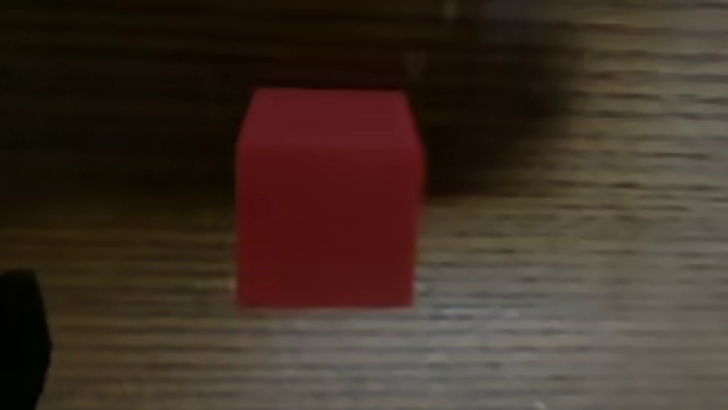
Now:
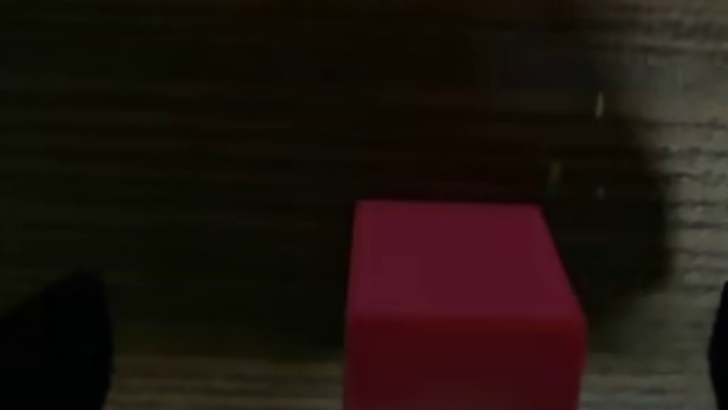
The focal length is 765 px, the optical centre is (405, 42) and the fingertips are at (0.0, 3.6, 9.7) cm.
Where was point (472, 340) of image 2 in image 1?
[336, 161]
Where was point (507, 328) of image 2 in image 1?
[363, 151]
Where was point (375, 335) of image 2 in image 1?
[260, 164]
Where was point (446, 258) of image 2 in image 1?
[322, 115]
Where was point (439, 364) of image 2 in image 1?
[310, 180]
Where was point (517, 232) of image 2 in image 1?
[382, 107]
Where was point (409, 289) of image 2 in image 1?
[289, 135]
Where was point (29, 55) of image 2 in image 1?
out of view
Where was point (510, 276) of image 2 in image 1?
[369, 128]
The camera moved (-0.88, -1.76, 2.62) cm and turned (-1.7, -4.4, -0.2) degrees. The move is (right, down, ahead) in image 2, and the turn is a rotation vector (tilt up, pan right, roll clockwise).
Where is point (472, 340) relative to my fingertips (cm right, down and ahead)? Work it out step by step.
Same point in image 1: (336, 161)
Lens distortion: small
Corrected for the turn = (336, 161) rotated by (1.7, 4.4, 0.2) degrees = (395, 137)
Disparity in y = 137 - 340 = -203 px
Pixels from centre = 137 - 42 = 95 px
Depth = (focal length * move down - pixels from centre * move ahead) / disparity = (765 * (-1.76) - 95 * 2.62) / (-203) = (-1346.4 - 248.9) / (-203) = -1595.3 / (-203) = 7.9 cm
Right of the camera = (x - centre x) * depth / focal length = (472 - 405) * 7.9 / 765 = 0.7 cm
Down from the camera = (y - centre y) * depth / focal length = (340 - 42) * 7.9 / 765 = 3.1 cm
Offset = (right, down, depth) - fingertips = (0.7, 3.1, 7.9) - (0.0, 3.6, 9.7) = (0.7, -0.5, -1.8) cm
Is that point where the fingertips would close? maybe
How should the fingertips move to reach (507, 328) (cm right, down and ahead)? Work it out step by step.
Same point in image 1: (363, 151)
Lens distortion: small
Corrected for the turn = (363, 151) rotated by (1.7, 4.4, 0.2) degrees = (422, 128)
Disparity in y = 128 - 328 = -200 px
Pixels from centre = 128 - 42 = 86 px
Depth = (focal length * move down - pixels from centre * move ahead) / disparity = (765 * (-1.76) - 86 * 2.62) / (-200) = (-1346.4 - 225.32) / (-200) = -1571.72 / (-200) = 7.9 cm
Right of the camera = (x - centre x) * depth / focal length = (507 - 405) * 7.9 / 765 = 1.1 cm
Down from the camera = (y - centre y) * depth / focal length = (328 - 42) * 7.9 / 765 = 3.0 cm
Offset = (right, down, depth) - fingertips = (1.1, 3.0, 7.9) - (0.0, 3.6, 9.7) = (1.1, -0.6, -1.8) cm
Is that point where the fingertips would close? maybe
